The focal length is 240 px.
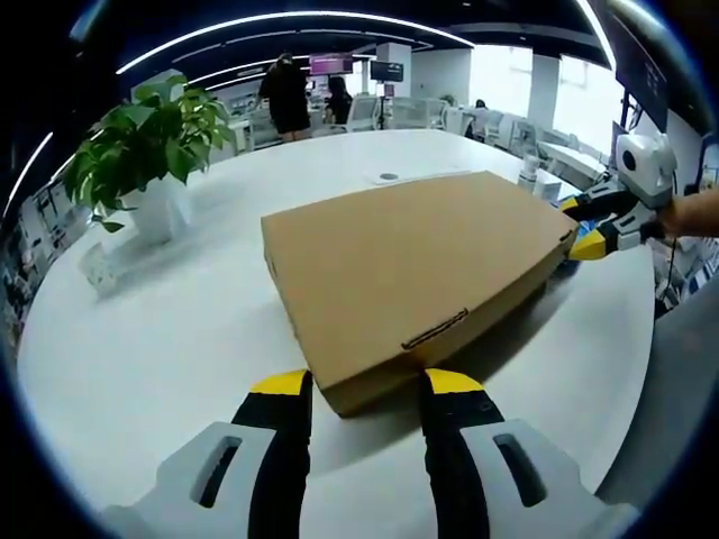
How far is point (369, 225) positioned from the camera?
16.9 centimetres

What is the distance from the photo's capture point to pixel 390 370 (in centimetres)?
10.0

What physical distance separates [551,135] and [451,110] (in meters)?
2.009

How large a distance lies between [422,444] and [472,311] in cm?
10.8

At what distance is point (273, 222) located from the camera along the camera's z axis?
178mm

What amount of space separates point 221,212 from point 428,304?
0.446 m

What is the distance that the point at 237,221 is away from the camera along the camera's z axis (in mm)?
365

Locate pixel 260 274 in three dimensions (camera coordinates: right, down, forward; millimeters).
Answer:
(-131, 9, 267)

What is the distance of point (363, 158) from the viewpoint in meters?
0.603

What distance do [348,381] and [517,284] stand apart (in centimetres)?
11.8

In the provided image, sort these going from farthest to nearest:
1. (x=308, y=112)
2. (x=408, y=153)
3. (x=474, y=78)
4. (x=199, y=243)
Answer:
(x=474, y=78) > (x=308, y=112) > (x=408, y=153) > (x=199, y=243)

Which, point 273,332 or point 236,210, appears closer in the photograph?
point 273,332

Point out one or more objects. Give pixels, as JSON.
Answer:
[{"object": "white round tabletop", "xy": [169, 337]}]

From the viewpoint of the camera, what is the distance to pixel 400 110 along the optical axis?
2645 mm

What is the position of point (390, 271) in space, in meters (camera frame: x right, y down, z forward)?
(0.012, 0.002, 0.134)

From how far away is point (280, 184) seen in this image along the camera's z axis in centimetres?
48.0

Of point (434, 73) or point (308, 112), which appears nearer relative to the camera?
point (308, 112)

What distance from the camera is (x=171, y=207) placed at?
31.2 centimetres
